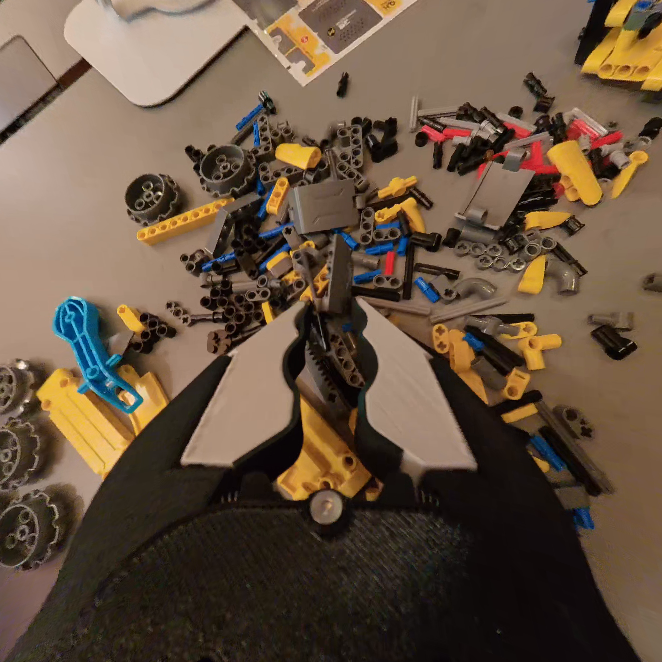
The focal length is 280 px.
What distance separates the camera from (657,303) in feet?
0.437

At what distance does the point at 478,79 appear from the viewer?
0.575 feet

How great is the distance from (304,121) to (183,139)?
0.306 ft

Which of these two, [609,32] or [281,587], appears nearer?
[281,587]

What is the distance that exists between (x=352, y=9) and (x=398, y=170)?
142 mm

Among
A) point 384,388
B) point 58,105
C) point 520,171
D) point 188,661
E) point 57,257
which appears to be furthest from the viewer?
point 58,105

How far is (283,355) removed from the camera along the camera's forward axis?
0.095 metres

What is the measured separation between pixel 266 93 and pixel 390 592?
263 millimetres

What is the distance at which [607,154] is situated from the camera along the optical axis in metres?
0.149

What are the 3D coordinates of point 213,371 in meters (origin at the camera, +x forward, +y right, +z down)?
(0.088, -0.037, 0.013)

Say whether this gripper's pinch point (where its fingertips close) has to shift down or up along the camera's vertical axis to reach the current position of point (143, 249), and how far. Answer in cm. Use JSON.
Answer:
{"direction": "up", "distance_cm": 4.3}

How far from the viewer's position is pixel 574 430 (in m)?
0.122

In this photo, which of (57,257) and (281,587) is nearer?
(281,587)

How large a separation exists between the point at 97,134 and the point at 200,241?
0.146 metres

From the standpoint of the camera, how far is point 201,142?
0.204 meters

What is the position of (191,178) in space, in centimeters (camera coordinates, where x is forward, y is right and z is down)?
(19.9, -10.0, -10.9)

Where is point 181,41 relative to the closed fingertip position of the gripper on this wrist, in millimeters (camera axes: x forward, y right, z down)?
(72, -121, -220)

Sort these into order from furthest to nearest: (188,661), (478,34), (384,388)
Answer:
1. (478,34)
2. (384,388)
3. (188,661)

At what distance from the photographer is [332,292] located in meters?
0.134

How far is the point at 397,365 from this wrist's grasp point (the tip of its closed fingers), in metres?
0.070

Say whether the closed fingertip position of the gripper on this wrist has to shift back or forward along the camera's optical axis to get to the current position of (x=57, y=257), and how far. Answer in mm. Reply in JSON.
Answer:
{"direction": "forward", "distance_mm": 52}

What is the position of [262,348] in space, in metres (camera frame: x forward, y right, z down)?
(0.099, -0.025, 0.006)

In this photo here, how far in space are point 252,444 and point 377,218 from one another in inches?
5.46

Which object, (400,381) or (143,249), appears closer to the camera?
(400,381)

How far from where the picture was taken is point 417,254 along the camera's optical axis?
0.522 ft

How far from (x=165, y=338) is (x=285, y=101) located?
185 mm

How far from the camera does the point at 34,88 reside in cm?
25.0
